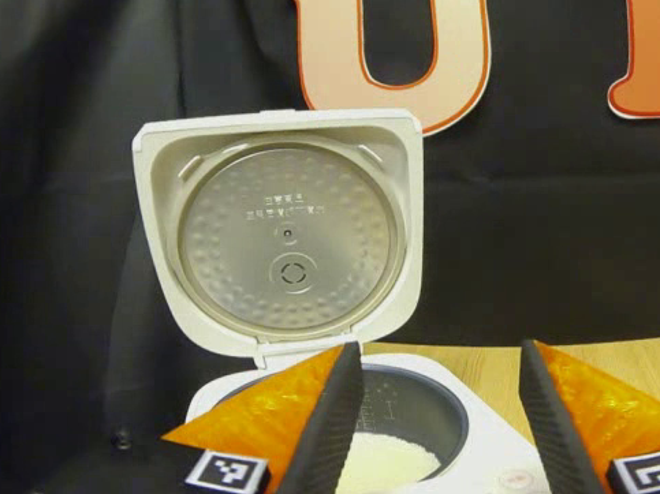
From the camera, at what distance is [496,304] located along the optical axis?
1.971ft

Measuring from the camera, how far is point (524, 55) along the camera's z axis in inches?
16.61

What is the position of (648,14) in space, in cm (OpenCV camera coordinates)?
(34.3, -28.5, 31.8)

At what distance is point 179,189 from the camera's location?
343 mm

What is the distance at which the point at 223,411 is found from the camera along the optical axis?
0.117 m

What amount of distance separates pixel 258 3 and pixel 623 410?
801mm

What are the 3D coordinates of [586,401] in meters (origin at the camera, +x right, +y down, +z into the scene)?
(0.065, 0.052, 0.098)

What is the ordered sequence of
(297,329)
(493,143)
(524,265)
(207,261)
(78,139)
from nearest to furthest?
(207,261), (297,329), (493,143), (524,265), (78,139)

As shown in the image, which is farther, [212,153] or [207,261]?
[207,261]

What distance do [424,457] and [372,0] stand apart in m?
0.630

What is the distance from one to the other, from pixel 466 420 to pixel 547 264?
0.335 m

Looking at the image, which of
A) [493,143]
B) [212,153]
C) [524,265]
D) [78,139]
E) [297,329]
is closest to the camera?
[212,153]

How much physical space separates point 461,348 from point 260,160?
501 millimetres

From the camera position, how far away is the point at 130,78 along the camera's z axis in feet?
2.216

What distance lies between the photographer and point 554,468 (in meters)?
0.090

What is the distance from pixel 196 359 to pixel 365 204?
572 mm

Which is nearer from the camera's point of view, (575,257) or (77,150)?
(575,257)

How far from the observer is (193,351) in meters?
0.774

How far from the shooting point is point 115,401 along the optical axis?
26.25 inches

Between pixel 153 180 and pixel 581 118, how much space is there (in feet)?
1.487

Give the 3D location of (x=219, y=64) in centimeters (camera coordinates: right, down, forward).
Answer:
(-22.2, -36.5, 72.8)

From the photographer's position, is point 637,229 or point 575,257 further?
point 575,257

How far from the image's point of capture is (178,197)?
345 millimetres
